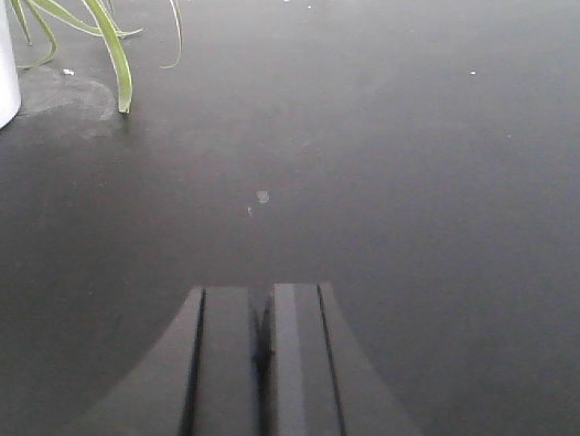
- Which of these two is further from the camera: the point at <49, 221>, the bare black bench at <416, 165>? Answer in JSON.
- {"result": "bare black bench at <416, 165>"}
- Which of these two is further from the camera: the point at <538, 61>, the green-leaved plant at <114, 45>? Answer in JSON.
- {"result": "point at <538, 61>"}
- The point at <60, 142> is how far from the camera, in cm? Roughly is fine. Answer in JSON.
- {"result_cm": 43}
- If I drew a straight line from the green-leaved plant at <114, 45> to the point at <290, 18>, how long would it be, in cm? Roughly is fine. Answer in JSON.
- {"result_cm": 25}
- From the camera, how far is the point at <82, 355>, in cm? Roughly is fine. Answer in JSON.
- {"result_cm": 27}
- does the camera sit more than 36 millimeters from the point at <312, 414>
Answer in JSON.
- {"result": true}
